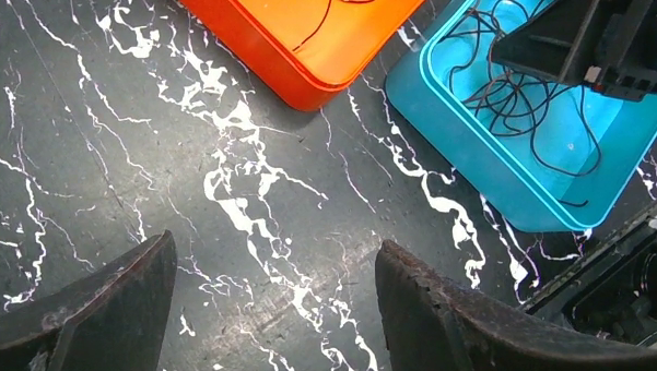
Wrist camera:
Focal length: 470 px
Which is nearer to us in this shot, the surface at (324,289) or the surface at (551,310)?
Options: the surface at (324,289) | the surface at (551,310)
the surface at (324,289)
What's nearer the camera in this picture, the surface at (484,30) or the surface at (307,21)?
Options: the surface at (307,21) | the surface at (484,30)
the surface at (307,21)
Let me know whether the surface at (4,107) is farther from the camera than 50 centimeters.
Options: Yes | No
No
Depth estimate for the surface at (120,128), please.
Options: 30.7 centimeters | 7.6 centimeters | 61.6 centimeters | 15.3 centimeters
30.7 centimeters
How far is the surface at (548,26) from where the picture was taken?
Options: 33.7 centimeters | 18.7 centimeters
33.7 centimeters
Any idea how far the surface at (307,21) is from the surface at (120,128)?
Options: 16.0 centimeters | 10.9 centimeters
16.0 centimeters
